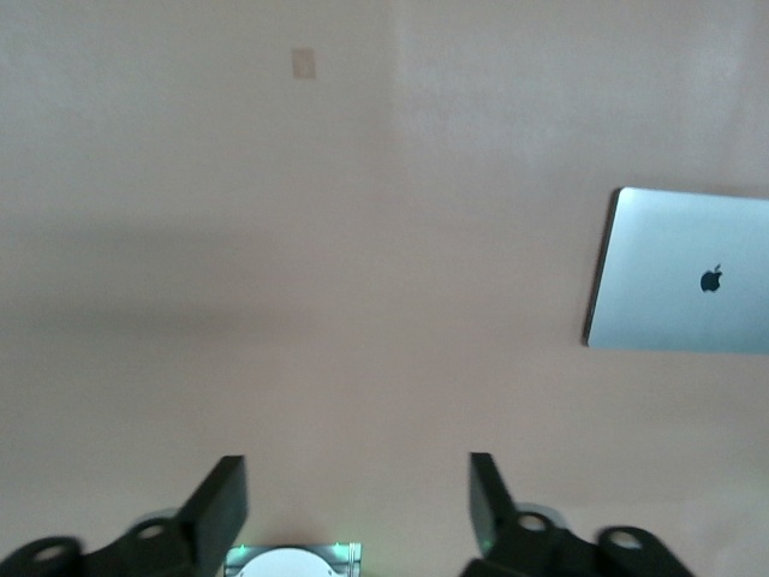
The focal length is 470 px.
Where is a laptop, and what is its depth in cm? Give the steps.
Position in the image: (681, 279)
Opposite edges: (676, 349), (682, 192)
Size in pixels = √((682 − 676)² + (349 − 192)²) = 157 px
Physical size ≈ 21.4 cm
Depth = focal length × physical size ÷ size in pixels = 470 × 21.4 ÷ 157 = 64.1 cm
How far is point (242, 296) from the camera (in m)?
0.56
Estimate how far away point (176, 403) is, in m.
0.59
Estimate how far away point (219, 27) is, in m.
0.48
